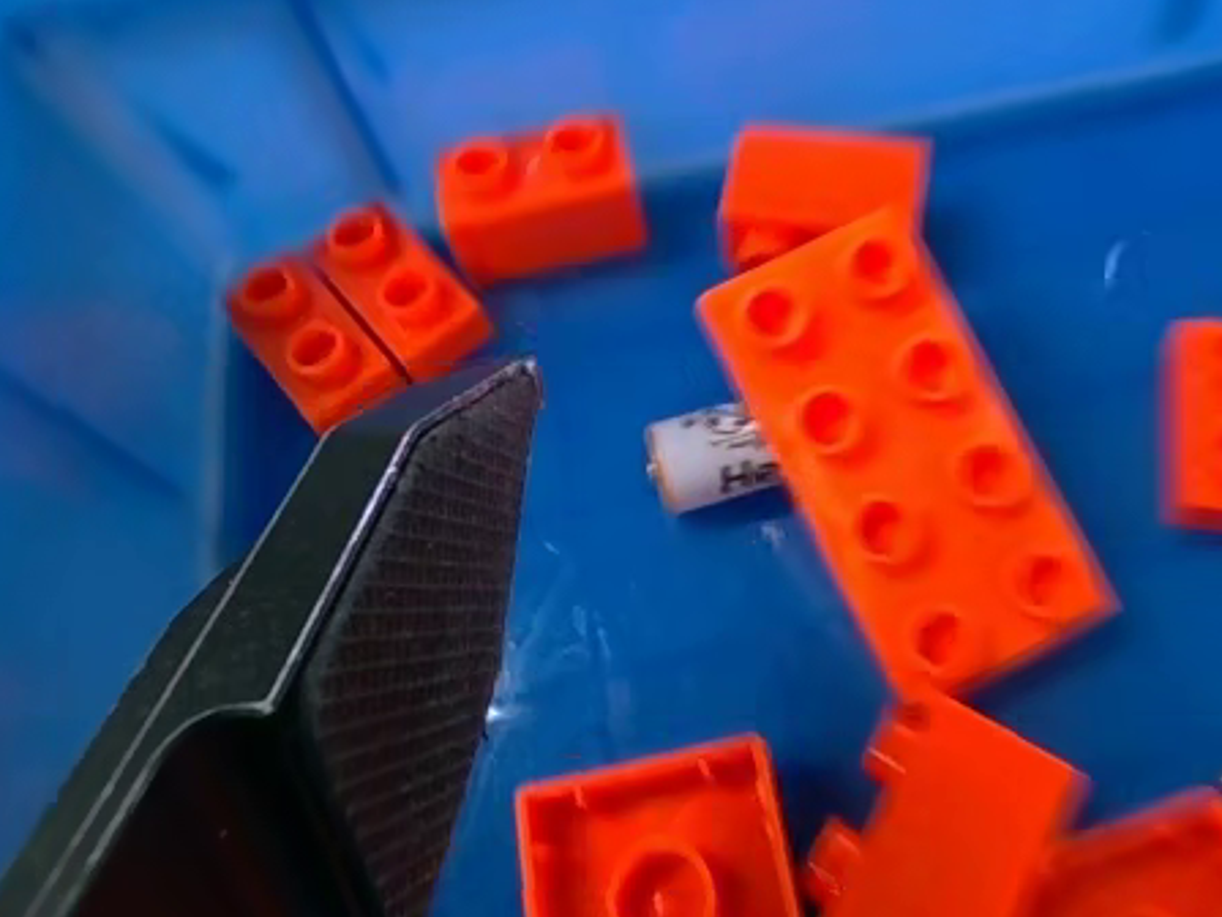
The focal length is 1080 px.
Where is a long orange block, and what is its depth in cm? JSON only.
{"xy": [909, 454], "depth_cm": 15.0}
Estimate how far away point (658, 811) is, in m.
0.130
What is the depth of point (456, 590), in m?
0.079
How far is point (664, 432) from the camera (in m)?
0.165
